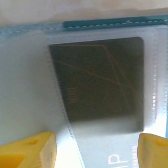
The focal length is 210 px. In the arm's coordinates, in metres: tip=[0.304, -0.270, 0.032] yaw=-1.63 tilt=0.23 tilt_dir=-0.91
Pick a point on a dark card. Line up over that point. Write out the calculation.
Dark card: pixel (99, 81)
Where the gripper would land: (92, 126)
Gap right in the picture ≈ 0.003 m
Gap up in the picture ≈ 0.024 m
Picture right, in the arm's axes = (cos(yaw), sin(yaw)) = (cos(-1.63), sin(-1.63)) = (-0.059, -0.998)
Picture up, in the arm's axes = (-sin(yaw), cos(yaw)) = (0.998, -0.059)
Move = gap right × picture right + gap up × picture up = 0.003 × (-0.059, -0.998) + 0.024 × (0.998, -0.059) = (0.024, -0.004) m
Goal = tip + move = (0.304, -0.270) + (0.024, -0.004) = (0.328, -0.274) m
Distance to move = √(0.024² + (-0.004)²) = 0.024 m
Lined up before moving (within 0.02 m)? 0.024 ≥ 0.02, so no
